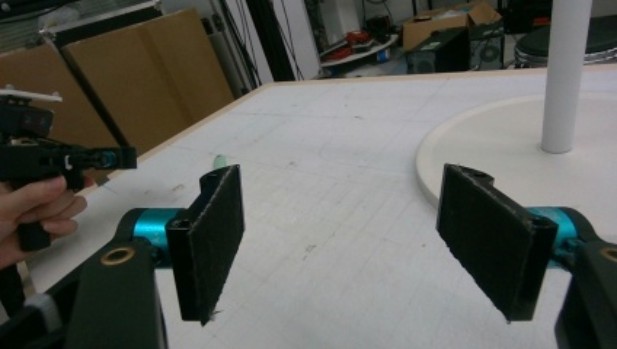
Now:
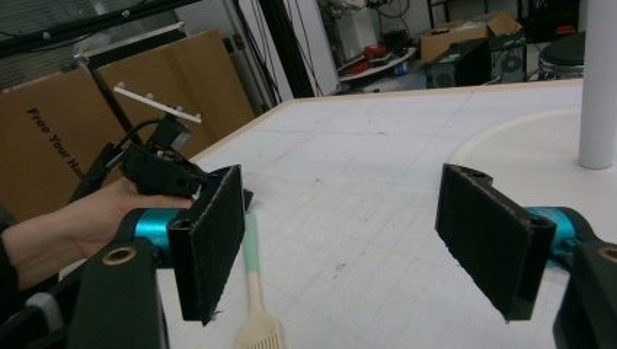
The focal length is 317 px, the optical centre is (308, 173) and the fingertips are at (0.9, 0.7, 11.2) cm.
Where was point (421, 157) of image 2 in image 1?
[394, 141]
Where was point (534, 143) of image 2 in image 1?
[503, 128]
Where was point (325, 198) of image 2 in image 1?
[298, 181]
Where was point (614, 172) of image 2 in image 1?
[573, 156]
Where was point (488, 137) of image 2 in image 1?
[459, 122]
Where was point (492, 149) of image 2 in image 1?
[463, 133]
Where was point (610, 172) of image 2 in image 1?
[569, 156]
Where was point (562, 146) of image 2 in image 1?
[527, 131]
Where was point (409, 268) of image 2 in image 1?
[377, 248]
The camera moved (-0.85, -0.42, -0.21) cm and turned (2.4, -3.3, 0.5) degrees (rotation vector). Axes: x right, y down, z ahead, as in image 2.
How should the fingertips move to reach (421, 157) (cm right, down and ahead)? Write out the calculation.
In image 1: (394, 141)
Lens distortion: small
With the camera's turn undone = (394, 141) rotated by (-2.4, 3.3, -0.5) degrees = (413, 153)
Disparity in x = 413 - 421 = -8 px, too small to triangulate
Estimated depth ≈ 34.0 cm
Right of the camera = (x - centre x) · depth / focal length = (421 - 308) · 34.0 / 317 = 12.1 cm
Down from the camera = (y - centre y) · depth / focal length = (157 - 173) · 34.0 / 317 = -1.7 cm
Offset = (right, down, depth) - fingertips = (12.1, -1.7, 34.0) - (0.9, 0.7, 11.2) = (11.2, -2.4, 22.8) cm
Would the fingertips close on that exact spot? no
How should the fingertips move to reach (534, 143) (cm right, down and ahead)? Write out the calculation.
In image 1: (503, 128)
Lens distortion: small
With the camera's turn undone = (503, 128) rotated by (-2.4, 3.3, -0.5) degrees = (528, 138)
Disparity in x = 528 - 534 = -6 px, too small to triangulate
Estimated depth ≈ 27.5 cm
Right of the camera ≈ 19.8 cm
Down from the camera ≈ -2.7 cm
Offset = (right, down, depth) - fingertips = (19.8, -2.7, 27.5) - (0.9, 0.7, 11.2) = (18.9, -3.4, 16.3) cm
Would the fingertips close on that exact spot? no
